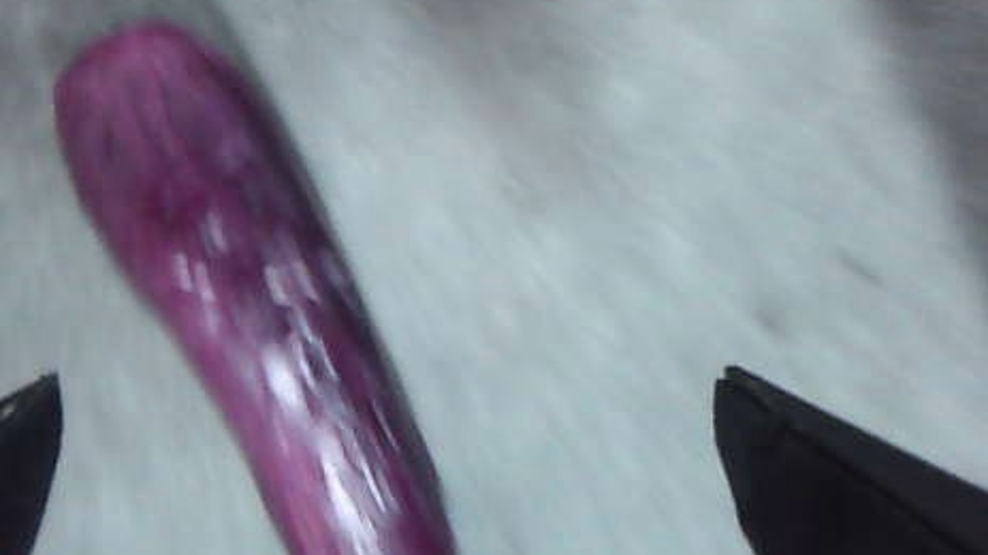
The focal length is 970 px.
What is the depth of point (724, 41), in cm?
22.4
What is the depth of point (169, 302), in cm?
17.8
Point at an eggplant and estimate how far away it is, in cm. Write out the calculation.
Position in the image: (257, 357)
Endpoints: (222, 412), (369, 326)
Span in the image = sqrt((369 - 222)^2 + (412 - 326)^2) = 170 px
Real span ≈ 3.2 cm
Depth = focal length * real span / span in the image = 970 * 3.2 / 170 = 18.3 cm
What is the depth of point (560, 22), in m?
0.218
